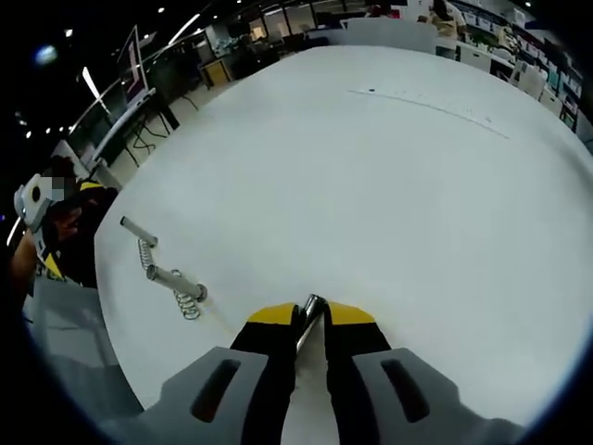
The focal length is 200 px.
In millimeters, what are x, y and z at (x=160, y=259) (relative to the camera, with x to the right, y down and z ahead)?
(-165, 46, 180)

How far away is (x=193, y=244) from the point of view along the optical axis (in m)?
0.18

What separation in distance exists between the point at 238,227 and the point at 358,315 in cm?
13.0

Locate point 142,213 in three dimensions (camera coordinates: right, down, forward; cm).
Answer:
(-27.1, -1.0, 24.7)

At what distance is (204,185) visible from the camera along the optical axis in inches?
8.95

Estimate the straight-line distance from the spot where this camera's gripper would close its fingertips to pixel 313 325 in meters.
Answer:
0.01

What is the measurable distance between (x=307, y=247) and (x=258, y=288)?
0.160 feet

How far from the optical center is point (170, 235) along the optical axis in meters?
0.20

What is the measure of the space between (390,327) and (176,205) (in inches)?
10.67

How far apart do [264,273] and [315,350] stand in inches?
2.70

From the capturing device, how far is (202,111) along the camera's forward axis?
0.45m

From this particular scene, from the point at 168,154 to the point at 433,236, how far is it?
483 millimetres

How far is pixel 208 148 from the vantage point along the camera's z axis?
11.17 inches

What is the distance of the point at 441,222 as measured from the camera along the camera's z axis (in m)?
0.13

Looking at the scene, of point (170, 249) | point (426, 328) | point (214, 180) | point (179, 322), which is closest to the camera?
point (426, 328)

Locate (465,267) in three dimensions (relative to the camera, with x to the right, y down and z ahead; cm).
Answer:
(11.9, 3.5, 10.5)

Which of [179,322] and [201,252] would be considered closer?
[179,322]

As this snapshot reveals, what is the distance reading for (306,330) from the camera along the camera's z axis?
115 millimetres

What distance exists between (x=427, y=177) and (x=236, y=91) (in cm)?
55.5

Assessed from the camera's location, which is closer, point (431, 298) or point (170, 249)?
point (431, 298)

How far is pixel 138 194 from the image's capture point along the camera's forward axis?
0.29 meters

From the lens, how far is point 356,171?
6.99 inches

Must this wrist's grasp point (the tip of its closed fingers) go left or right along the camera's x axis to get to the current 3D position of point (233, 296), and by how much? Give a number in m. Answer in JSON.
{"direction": "left", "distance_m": 0.059}

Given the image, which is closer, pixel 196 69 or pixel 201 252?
pixel 201 252

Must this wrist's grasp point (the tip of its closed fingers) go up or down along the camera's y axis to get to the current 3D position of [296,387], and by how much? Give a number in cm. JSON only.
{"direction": "down", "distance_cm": 4.7}

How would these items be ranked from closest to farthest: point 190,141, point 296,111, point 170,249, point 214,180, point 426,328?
point 426,328, point 170,249, point 214,180, point 296,111, point 190,141

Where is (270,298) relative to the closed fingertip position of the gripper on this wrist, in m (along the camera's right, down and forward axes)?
(-0.028, -0.005, 0.006)
